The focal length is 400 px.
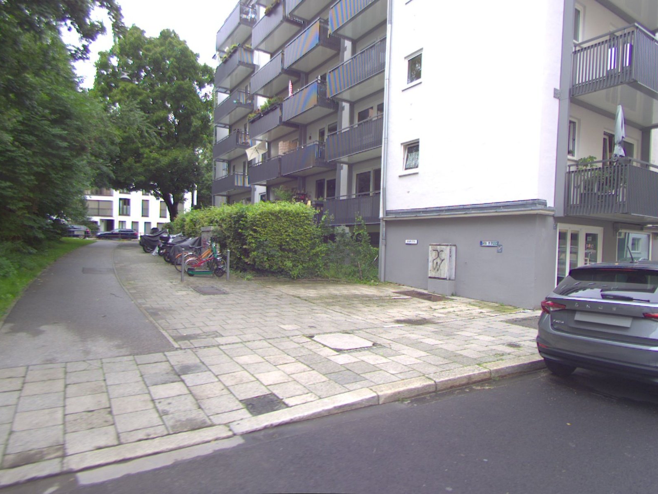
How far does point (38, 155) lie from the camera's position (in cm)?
1138

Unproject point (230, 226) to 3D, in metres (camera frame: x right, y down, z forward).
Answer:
(-3.46, -0.70, 14.11)

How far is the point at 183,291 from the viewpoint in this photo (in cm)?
960

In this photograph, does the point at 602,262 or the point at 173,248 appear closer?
the point at 602,262

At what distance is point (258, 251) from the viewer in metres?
12.9

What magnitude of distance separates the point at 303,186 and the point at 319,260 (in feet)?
32.2

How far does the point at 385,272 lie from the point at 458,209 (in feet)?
12.2

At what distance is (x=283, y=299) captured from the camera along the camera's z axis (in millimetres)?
9227

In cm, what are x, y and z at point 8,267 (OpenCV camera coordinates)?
(-813, 51, 990)

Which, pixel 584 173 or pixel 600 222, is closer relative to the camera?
pixel 584 173

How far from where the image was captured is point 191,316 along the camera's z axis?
276 inches

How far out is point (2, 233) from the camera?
11785 mm

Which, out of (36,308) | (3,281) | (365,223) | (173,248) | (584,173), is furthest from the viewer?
(365,223)

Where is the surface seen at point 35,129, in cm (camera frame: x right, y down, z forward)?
(-836, -319, 1116)

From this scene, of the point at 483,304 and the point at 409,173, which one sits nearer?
the point at 483,304

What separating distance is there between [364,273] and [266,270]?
11.7 ft

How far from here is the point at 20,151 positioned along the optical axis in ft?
36.4

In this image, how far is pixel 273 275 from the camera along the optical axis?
1309cm

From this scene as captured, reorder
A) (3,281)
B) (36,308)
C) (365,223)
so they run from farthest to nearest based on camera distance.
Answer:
(365,223), (3,281), (36,308)

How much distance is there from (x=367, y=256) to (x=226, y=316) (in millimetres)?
8289

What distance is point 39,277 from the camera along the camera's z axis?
1047 centimetres

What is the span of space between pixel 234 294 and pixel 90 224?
55.2 meters

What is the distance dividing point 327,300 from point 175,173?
2842 cm
